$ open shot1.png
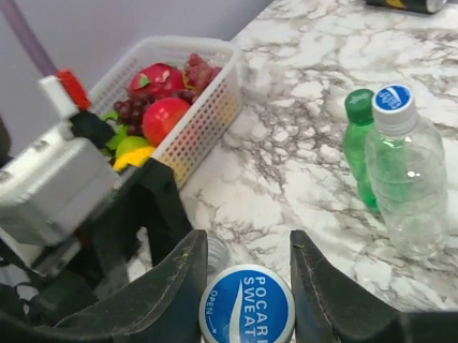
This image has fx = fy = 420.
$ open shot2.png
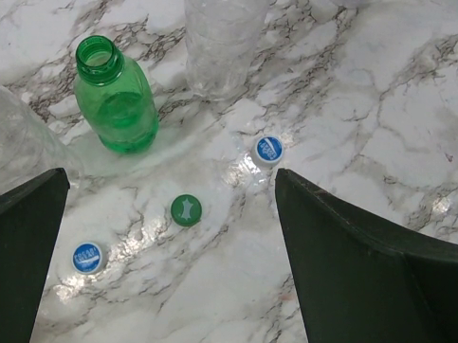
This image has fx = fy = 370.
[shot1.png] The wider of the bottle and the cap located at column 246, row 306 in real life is the bottle.
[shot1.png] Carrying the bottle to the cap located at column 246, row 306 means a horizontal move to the left in the frame.
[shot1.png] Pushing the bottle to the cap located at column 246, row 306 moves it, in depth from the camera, closer
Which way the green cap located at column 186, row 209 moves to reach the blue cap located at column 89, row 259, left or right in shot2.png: left.
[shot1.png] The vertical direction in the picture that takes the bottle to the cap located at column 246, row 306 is down.
